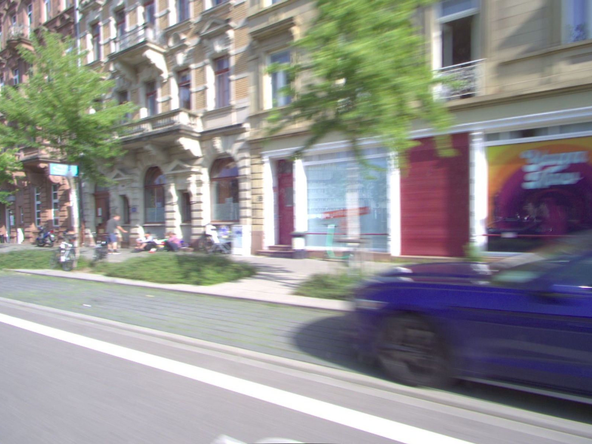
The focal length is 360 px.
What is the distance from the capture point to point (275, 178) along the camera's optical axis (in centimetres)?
1415

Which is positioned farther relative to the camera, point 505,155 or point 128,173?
point 128,173

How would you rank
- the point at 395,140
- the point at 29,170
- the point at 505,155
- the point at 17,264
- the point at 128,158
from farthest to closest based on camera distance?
the point at 29,170, the point at 128,158, the point at 17,264, the point at 505,155, the point at 395,140

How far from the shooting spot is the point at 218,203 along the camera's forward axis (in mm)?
16166

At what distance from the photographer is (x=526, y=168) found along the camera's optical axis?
9.57 m

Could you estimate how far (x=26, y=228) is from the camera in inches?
969

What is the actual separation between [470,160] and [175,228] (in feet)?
40.2

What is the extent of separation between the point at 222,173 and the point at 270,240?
4.13m

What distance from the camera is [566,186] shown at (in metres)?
9.15

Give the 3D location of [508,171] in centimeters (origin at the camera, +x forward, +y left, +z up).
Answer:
(978, -566, 129)

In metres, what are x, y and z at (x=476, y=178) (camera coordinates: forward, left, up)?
(9.96, -4.91, 1.13)

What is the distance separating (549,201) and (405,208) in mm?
3599

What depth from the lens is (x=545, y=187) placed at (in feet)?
30.7

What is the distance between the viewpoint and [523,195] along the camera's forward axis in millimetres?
9617

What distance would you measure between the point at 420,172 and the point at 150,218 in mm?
13311

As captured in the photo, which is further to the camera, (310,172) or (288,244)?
(288,244)

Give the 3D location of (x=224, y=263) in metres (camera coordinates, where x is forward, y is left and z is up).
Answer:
(9.26, 1.84, -1.03)

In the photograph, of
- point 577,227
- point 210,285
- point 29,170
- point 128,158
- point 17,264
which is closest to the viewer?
point 210,285

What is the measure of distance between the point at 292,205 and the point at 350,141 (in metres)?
7.23

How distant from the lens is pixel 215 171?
1593cm

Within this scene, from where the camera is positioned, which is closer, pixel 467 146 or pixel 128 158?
pixel 467 146

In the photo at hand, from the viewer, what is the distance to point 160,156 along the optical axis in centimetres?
1619

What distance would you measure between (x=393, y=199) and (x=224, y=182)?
782 cm
